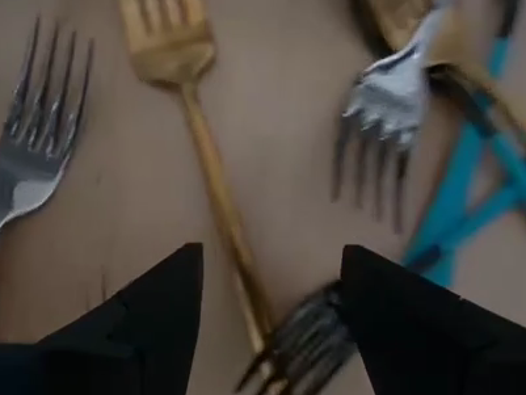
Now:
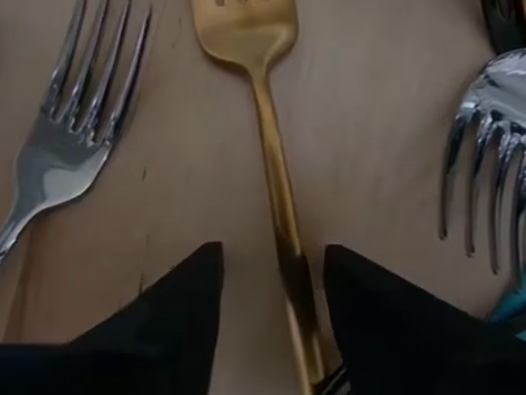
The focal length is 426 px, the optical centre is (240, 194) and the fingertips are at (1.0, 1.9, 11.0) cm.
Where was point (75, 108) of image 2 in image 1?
[33, 128]
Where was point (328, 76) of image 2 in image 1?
[244, 85]
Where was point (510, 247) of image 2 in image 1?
[394, 203]
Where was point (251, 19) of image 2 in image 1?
[176, 42]
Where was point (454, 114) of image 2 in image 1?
[342, 112]
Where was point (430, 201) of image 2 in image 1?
[328, 178]
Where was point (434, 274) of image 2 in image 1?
[344, 235]
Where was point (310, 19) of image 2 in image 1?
[225, 37]
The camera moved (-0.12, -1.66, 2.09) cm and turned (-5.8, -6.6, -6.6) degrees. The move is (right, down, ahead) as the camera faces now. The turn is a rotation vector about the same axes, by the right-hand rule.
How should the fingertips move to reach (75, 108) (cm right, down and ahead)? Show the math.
Match in image 1: (33, 128)
Lens distortion: small
Corrected for the turn = (33, 128) rotated by (5.8, 6.6, 6.6) degrees = (98, 67)
Shift in y = 67 − 108 = -41 px
Pixels from centre = 67 − 194 = -127 px
Depth = (focal length × move down − pixels from centre × move ahead) / shift = (426 × (-1.66) − (-127) × 2.09) / (-41) = (-707.16 − (-265.43)) / (-41) = -441.73 / (-41) = 10.8 cm
Right of the camera = (x − centre x) × depth / focal length = (75 − 240) × 10.8 / 426 = -4.2 cm
Down from the camera = (y − centre y) × depth / focal length = (108 − 194) × 10.8 / 426 = -2.2 cm
From the fingertips = (right, down, depth) − fingertips = (-4.2, -2.2, 10.8) − (1.0, 1.9, 11.0) = (-5.2, -4.1, -0.2) cm
Between the fingers? no
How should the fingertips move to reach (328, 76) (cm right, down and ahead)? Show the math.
Match in image 1: (244, 85)
Lens distortion: small
Corrected for the turn = (244, 85) rotated by (5.8, 6.6, 6.6) degrees = (310, 41)
Shift in y = 41 − 76 = -35 px
Pixels from centre = 41 − 194 = -153 px
Depth = (focal length × move down − pixels from centre × move ahead) / shift = (426 × (-1.66) − (-153) × 2.09) / (-35) = (-707.16 − (-319.77)) / (-35) = -387.39 / (-35) = 11.1 cm
Right of the camera = (x − centre x) × depth / focal length = (328 − 240) × 11.1 / 426 = 2.3 cm
Down from the camera = (y − centre y) × depth / focal length = (76 − 194) × 11.1 / 426 = -3.1 cm
From the fingertips = (right, down, depth) − fingertips = (2.3, -3.1, 11.1) − (1.0, 1.9, 11.0) = (1.3, -5.0, 0.1) cm
Between the fingers? no
